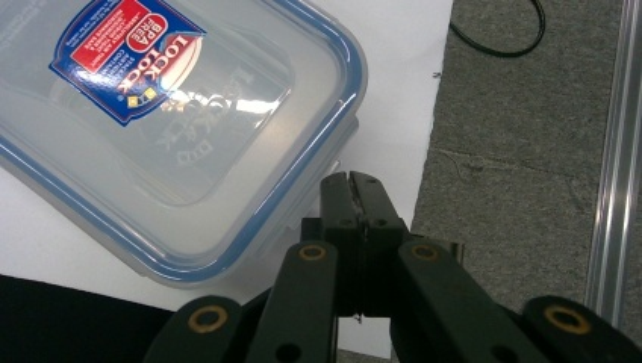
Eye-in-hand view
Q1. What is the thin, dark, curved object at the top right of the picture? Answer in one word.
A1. Cable

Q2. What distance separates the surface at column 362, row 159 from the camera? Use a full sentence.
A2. In camera coordinates, the surface at column 362, row 159 has a depth of 16.0 centimetres.

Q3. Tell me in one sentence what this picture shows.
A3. A black gripper is positioned beside a see-through lidded plastic box resting on a white surface.

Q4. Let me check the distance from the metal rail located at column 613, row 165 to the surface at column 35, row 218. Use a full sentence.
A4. The estimated distance from the surface at column 35, row 218 to the metal rail located at column 613, row 165 is 116.8 centimetres.

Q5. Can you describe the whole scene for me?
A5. A clear plastic food container with a blue rim and a red and blue label sits on a white surface at the upper left. A black gripper with closed jaws reaches in from the bottom. On the right there is a rough grey surface with a shiny metal strip along the edge.

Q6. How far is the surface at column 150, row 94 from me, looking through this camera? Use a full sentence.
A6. The camera is separated from the surface at column 150, row 94 by 14.2 centimetres.

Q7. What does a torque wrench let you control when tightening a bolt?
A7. How tightly it is turned

